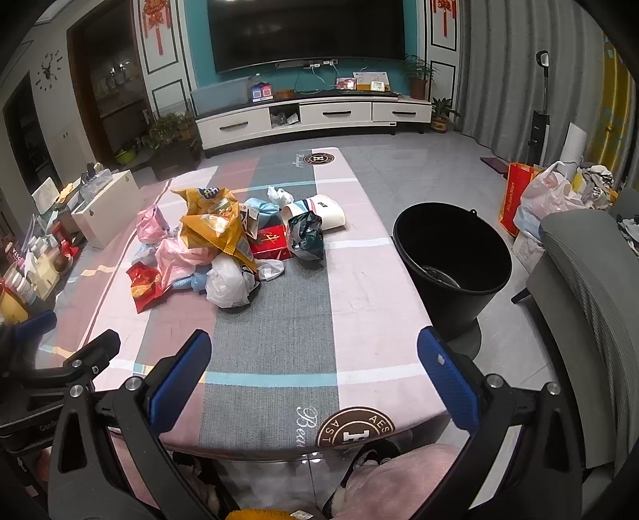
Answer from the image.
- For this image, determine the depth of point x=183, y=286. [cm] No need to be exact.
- 33 cm
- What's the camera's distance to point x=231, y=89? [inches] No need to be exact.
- 60 in
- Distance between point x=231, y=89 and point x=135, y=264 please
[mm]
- 1837 mm
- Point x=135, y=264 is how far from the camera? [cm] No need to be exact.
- 33 cm
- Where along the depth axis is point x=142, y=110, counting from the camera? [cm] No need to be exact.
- 238 cm
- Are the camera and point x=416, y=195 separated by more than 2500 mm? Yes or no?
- no
